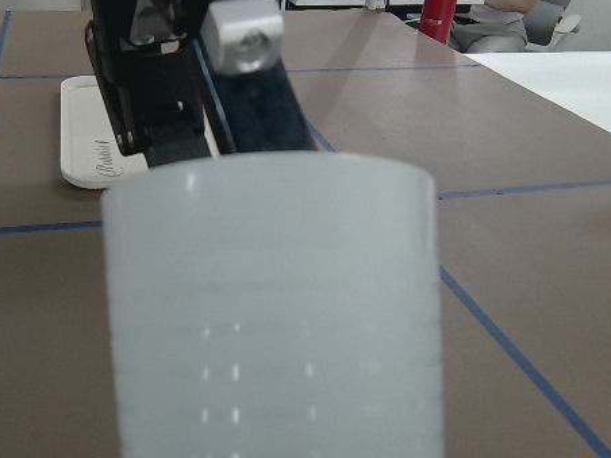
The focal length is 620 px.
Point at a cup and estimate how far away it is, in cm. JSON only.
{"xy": [272, 277], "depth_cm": 10.7}
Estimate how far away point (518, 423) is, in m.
0.386
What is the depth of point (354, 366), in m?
0.109
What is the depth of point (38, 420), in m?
0.368
